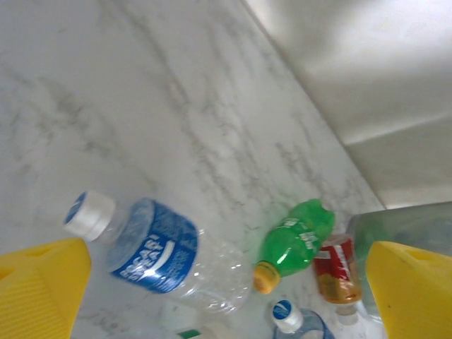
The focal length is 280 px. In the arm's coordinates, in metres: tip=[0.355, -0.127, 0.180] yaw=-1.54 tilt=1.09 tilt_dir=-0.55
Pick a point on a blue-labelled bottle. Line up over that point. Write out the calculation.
Blue-labelled bottle: pixel (152, 247)
Where the gripper would land: (68, 254)
Gap right in the picture ≈ 0.033 m
Gap up in the picture ≈ 0.005 m
Picture right, in the arm's axes = (cos(yaw), sin(yaw)) = (cos(-1.54), sin(-1.54)) = (0.031, -1.000)
Picture up, in the arm's axes = (-sin(yaw), cos(yaw)) = (1.000, 0.031)
Move = gap right * picture right + gap up * picture up = 0.033 * (0.031, -1.000) + 0.005 * (1.000, 0.031) = (0.006, -0.033) m
New position = tip + move = (0.355, -0.127) + (0.006, -0.033) = (0.361, -0.160) m
Length of the move = sqrt(0.006^2 + (-0.033)^2) = 0.034 m
Lined up before moving (within 0.02 m)? 0.034 >= 0.02, so no
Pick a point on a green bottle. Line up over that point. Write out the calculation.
Green bottle: pixel (296, 239)
Where the gripper would land: (68, 254)
Gap right in the picture ≈ 0.230 m
Gap up in the picture ≈ 0.023 m
Picture right, in the arm's axes = (cos(yaw), sin(yaw)) = (cos(-1.54), sin(-1.54)) = (0.031, -1.000)
Picture up, in the arm's axes = (-sin(yaw), cos(yaw)) = (1.000, 0.031)
Move = gap right * picture right + gap up * picture up = 0.230 * (0.031, -1.000) + 0.023 * (1.000, 0.031) = (0.030, -0.229) m
New position = tip + move = (0.355, -0.127) + (0.030, -0.229) = (0.385, -0.356) m
Length of the move = sqrt(0.030^2 + (-0.229)^2) = 0.231 m
Lined up before moving (within 0.02 m)? 0.231 >= 0.02, so no
